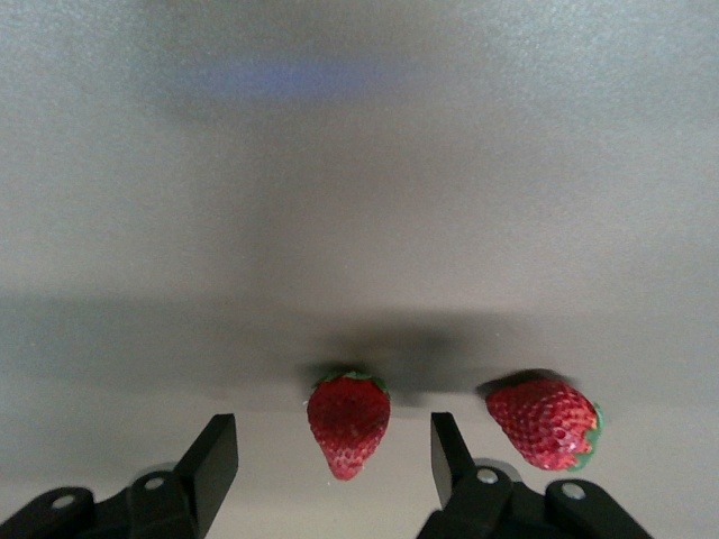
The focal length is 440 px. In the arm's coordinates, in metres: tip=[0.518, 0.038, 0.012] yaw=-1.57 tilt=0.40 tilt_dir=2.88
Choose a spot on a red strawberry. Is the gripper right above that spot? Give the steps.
Red strawberry: at (348, 407)
Going straight down, the gripper lands at: (333, 429)
Error right in the picture ≈ 0.007 m
Error up in the picture ≈ 0.014 m
Picture right, in the arm's axes = (cos(yaw), sin(yaw)) = (cos(-1.57), sin(-1.57)) = (0.001, -1.000)
Picture up, in the arm's axes = (-sin(yaw), cos(yaw)) = (1.000, 0.001)
Move = error right × picture right + error up × picture up = 0.007 × (0.001, -1.000) + 0.014 × (1.000, 0.001) = (0.014, -0.007) m
Goal = tip + move = (0.518, 0.038) + (0.014, -0.007) = (0.532, 0.031) m
Length of the move = √(0.014² + (-0.007)²) = 0.016 m
Lined up (within 0.02 m)? 0.016 < 0.02, so yes
